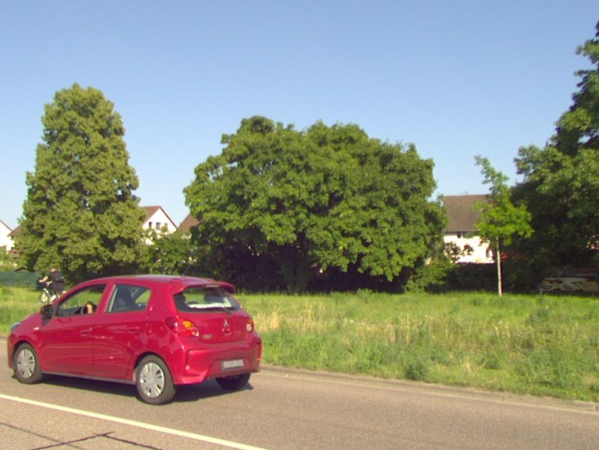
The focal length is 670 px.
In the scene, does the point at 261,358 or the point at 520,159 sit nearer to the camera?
the point at 261,358

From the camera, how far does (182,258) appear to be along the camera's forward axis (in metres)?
51.1

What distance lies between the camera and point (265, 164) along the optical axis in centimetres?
3733

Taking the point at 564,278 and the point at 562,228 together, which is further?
the point at 564,278

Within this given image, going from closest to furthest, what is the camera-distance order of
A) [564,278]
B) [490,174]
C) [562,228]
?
[490,174] < [562,228] < [564,278]

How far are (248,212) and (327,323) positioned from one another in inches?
1174

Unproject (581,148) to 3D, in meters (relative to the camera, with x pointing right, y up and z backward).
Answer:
(15.09, 3.92, -38.39)

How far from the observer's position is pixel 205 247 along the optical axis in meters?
43.0

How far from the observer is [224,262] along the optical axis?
5007cm

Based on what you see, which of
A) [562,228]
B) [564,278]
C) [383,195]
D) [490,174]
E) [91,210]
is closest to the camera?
[490,174]

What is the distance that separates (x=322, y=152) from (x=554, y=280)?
1806 cm

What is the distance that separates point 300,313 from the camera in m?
7.31

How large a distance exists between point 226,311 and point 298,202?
94.6 ft

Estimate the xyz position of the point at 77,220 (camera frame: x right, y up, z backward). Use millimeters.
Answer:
(-15673, 351, -46204)

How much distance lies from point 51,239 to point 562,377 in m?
42.1

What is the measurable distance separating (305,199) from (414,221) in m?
7.01

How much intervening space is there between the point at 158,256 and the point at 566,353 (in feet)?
146

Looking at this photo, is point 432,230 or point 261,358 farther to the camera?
point 432,230

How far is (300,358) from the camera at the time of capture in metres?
6.88

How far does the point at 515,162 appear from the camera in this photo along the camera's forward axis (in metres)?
36.4

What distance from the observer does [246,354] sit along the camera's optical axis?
6.75 m

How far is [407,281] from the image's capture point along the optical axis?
1809 inches

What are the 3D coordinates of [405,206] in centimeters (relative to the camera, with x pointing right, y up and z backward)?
(568, 95, -3767)
